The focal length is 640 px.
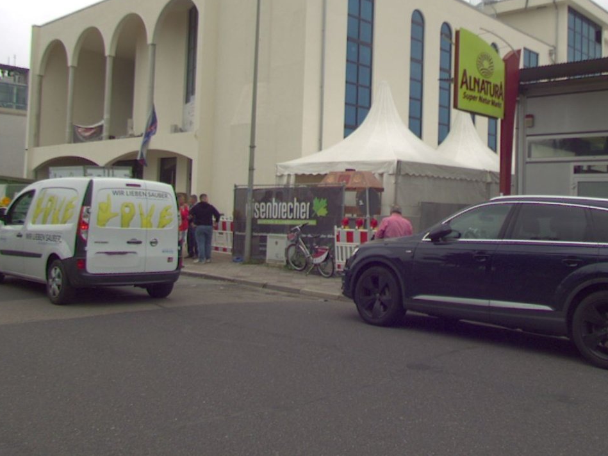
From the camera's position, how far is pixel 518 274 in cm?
682

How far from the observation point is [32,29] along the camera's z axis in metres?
38.9

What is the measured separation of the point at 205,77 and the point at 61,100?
17381 mm

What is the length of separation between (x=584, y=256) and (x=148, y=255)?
553 centimetres

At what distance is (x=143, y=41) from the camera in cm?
3408

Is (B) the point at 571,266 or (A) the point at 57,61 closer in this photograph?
(B) the point at 571,266

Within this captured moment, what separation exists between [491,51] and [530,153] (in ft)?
12.6

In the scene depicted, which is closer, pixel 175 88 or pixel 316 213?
pixel 316 213

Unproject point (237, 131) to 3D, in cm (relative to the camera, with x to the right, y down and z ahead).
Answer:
(-260, -368, 2503)

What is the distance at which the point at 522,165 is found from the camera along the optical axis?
16.7 m

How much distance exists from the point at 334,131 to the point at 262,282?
12.5 metres

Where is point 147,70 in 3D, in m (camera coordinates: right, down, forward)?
(-8.24, -8.06, 33.67)

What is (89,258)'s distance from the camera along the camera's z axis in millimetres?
8485

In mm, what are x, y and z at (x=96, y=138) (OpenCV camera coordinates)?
(-10984, -4645, 34332)

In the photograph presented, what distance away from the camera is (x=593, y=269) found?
6.26 meters

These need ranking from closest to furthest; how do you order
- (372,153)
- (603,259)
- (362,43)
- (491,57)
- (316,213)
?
(603,259)
(491,57)
(316,213)
(372,153)
(362,43)

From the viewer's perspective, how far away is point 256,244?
1649 cm

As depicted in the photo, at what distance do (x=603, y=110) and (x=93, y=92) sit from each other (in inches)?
1358

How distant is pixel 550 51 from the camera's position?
38.2 metres

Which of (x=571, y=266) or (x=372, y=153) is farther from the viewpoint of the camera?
(x=372, y=153)

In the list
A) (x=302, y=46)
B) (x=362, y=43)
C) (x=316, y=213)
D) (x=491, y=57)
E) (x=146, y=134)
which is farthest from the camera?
(x=146, y=134)

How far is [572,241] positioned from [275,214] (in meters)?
10.2

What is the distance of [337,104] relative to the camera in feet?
81.7
